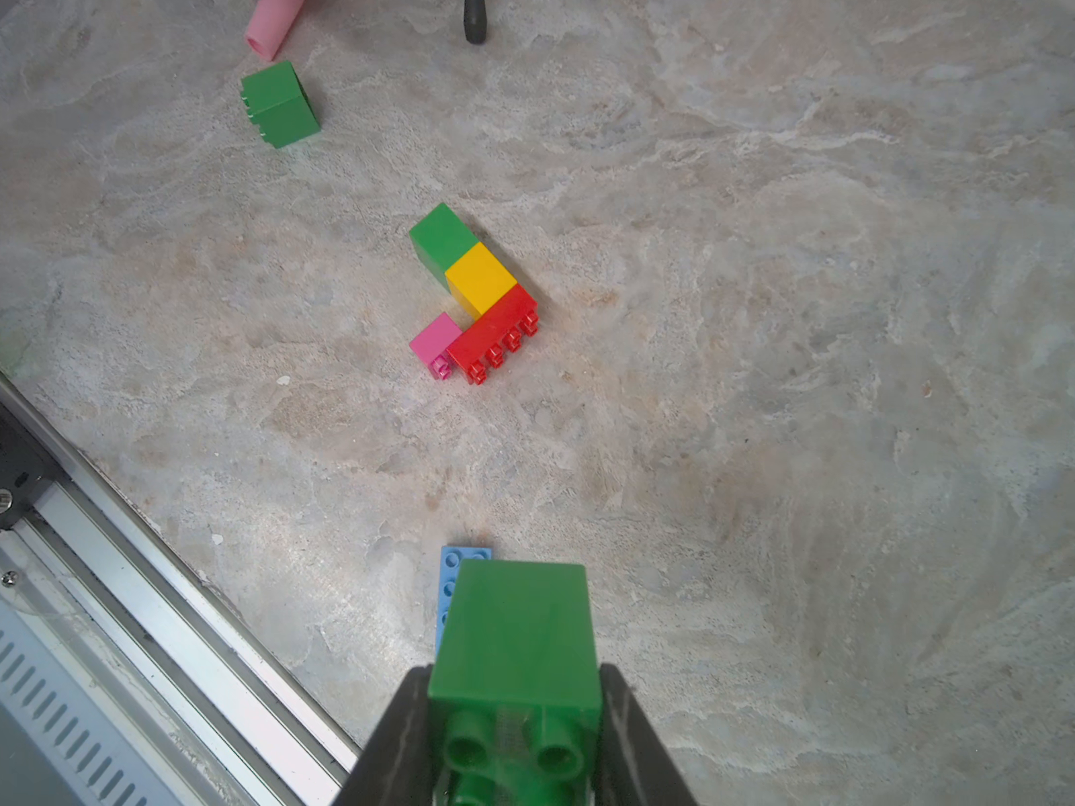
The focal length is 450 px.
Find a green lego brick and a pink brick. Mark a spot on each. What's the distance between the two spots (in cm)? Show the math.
Green lego brick: at (275, 99), depth ≈ 34.2 cm
Pink brick: at (441, 331), depth ≈ 29.8 cm
Offset across the image ≈ 21.8 cm
Depth offset = 34.2 − 29.8 = 4.4 cm
Straight-line distance = √(offset across the image² + depth offset²) = √(21.8² + 4.4²) = 22.2 cm
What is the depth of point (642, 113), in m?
0.364
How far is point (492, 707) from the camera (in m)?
0.081
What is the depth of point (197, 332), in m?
0.341
